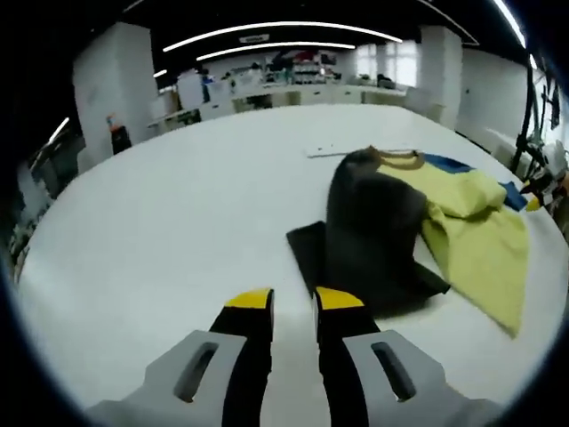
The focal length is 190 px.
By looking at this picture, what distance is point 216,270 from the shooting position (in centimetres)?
16.2

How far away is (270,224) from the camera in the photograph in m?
0.208

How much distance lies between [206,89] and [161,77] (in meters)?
4.194

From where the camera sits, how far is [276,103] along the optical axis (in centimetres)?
430.7

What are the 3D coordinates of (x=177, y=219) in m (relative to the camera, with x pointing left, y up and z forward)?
(0.157, -0.014, 0.224)

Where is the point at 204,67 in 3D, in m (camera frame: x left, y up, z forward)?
(2.942, 4.776, 4.522)

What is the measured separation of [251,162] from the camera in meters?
0.334

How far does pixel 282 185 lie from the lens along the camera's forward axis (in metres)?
0.267

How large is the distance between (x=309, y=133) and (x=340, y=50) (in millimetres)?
6629

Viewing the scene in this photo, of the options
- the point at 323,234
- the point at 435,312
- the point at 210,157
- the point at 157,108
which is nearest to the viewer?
the point at 435,312

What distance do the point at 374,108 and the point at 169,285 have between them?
96.1 centimetres

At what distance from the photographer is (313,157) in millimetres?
332

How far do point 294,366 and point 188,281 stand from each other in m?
0.122

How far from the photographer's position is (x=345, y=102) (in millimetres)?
1989

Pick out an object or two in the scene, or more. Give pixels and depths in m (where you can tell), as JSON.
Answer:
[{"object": "garment", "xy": [418, 222], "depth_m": 0.153}, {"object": "brown collar", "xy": [397, 158], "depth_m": 0.309}, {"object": "thin pale strip", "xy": [342, 150]}]

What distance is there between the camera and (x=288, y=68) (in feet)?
15.711

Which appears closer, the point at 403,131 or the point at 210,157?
the point at 210,157

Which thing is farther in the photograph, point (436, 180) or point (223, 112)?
point (223, 112)
